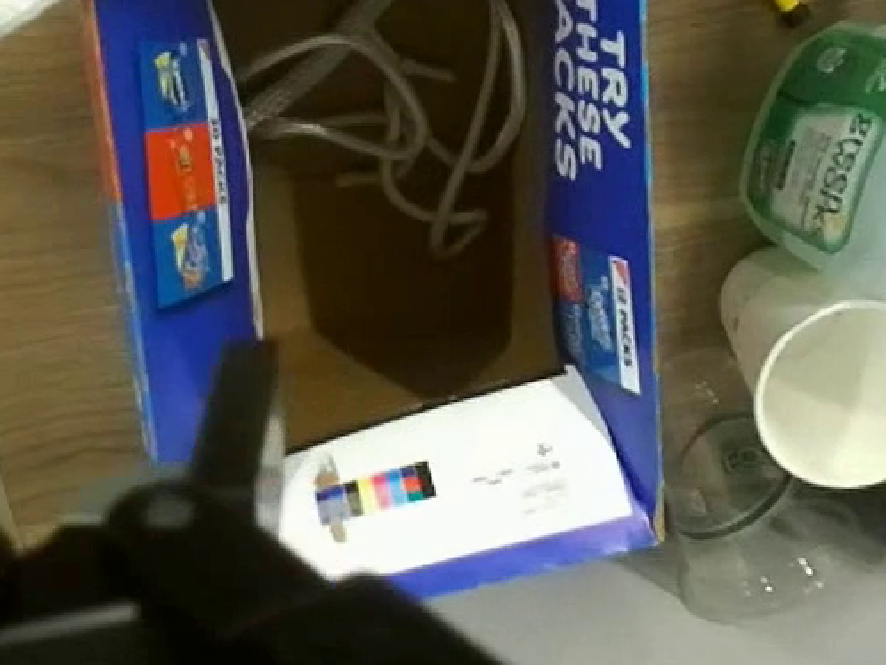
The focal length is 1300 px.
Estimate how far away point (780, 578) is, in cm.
64.7
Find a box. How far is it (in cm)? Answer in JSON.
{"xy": [321, 274], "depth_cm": 63.1}
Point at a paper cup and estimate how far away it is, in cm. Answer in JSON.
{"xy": [842, 360], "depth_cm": 58.2}
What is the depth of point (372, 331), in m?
0.639
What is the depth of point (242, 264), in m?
0.462
